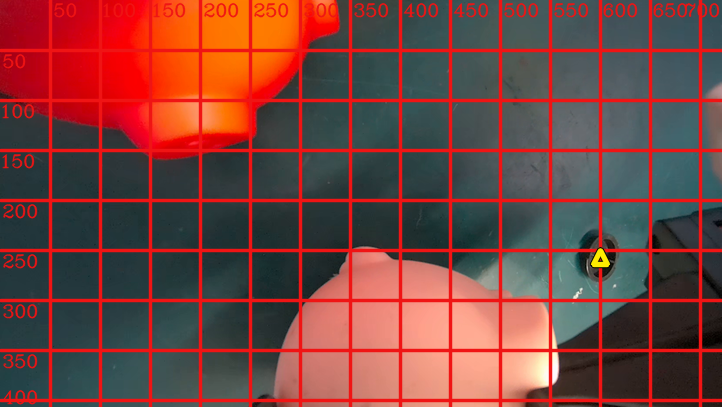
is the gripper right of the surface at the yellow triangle No
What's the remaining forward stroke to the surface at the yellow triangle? About 120 millimeters along the axis.
